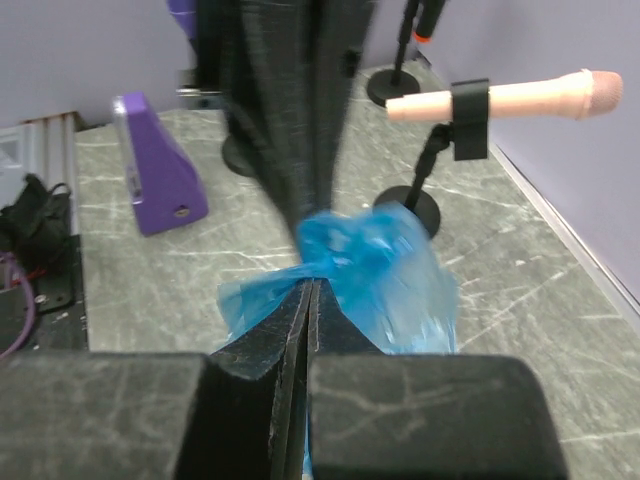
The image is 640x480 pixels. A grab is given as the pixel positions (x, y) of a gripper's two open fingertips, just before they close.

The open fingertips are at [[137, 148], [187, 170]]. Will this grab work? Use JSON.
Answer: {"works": false, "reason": "finger_hits_object"}

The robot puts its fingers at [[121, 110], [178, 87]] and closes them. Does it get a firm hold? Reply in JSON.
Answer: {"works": false, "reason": "slips"}

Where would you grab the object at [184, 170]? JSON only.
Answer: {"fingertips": [[99, 137], [174, 118]]}

